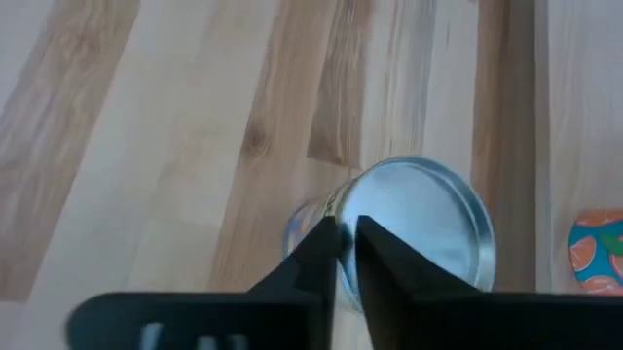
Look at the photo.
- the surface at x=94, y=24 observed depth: 8.1 inches.
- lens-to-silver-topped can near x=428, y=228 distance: 4.5 inches.
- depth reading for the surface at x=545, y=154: 9.1 inches.
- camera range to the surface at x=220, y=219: 8.0 inches.
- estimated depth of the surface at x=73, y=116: 7.5 inches.
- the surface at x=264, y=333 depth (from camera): 1.4 inches.
